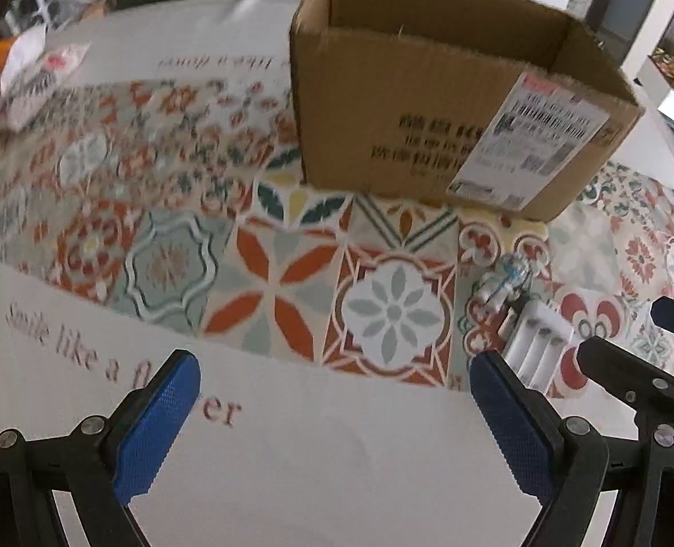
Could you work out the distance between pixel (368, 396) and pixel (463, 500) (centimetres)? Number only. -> 10.7
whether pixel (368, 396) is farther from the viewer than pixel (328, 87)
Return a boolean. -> True
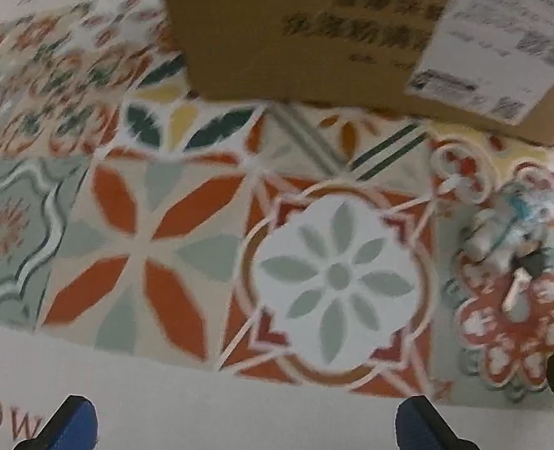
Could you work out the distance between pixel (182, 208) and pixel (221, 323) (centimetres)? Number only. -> 6.0
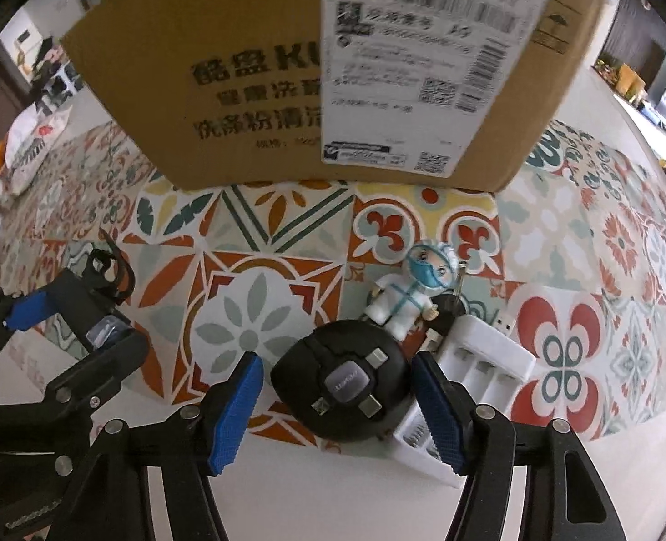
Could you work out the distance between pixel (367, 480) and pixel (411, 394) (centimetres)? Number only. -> 5.4
